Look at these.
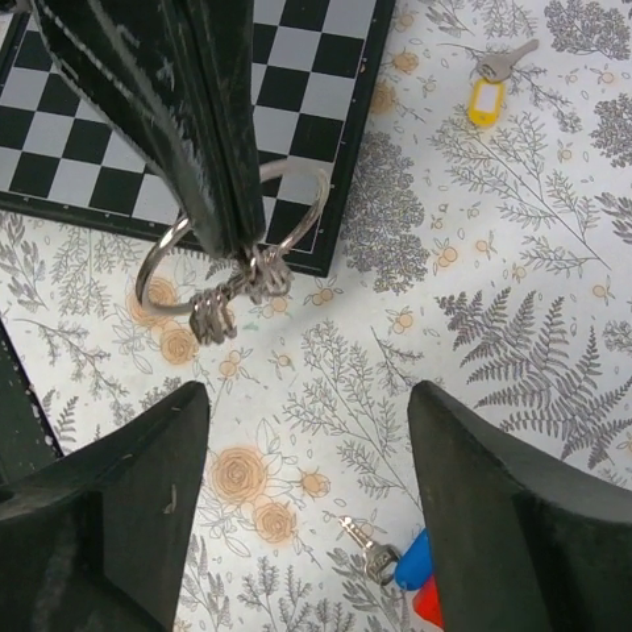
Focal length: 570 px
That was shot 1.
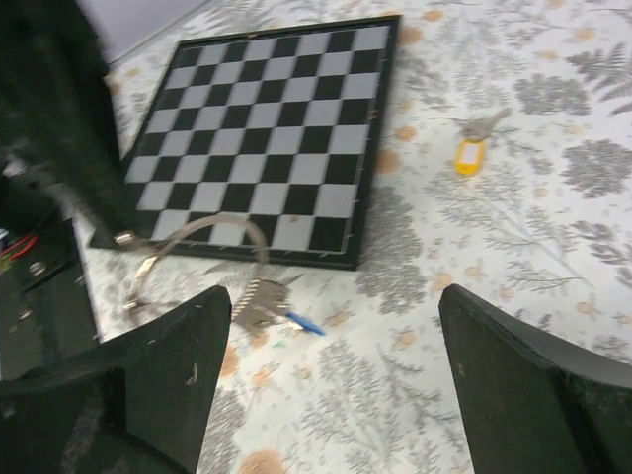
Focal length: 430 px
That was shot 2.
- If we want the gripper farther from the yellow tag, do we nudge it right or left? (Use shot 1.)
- left
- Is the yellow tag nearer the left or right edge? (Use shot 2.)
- right
